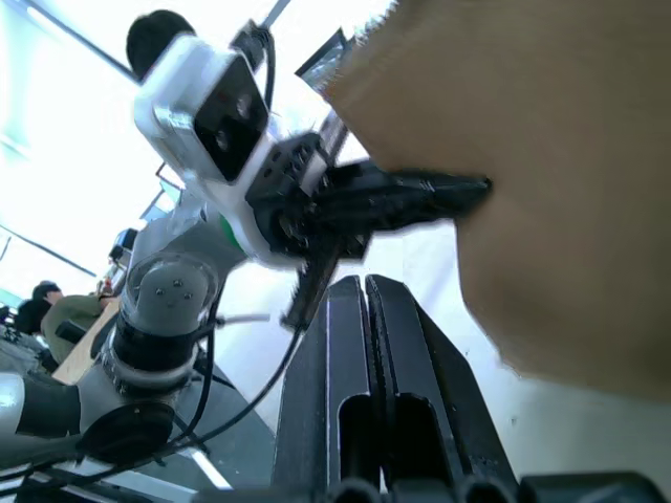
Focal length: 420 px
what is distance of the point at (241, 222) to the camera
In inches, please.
7.5

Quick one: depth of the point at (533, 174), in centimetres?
11.2

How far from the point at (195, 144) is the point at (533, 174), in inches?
4.5

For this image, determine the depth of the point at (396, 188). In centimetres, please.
15.0

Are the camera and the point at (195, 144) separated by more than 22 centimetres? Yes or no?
no

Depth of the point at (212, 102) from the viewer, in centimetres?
15.0

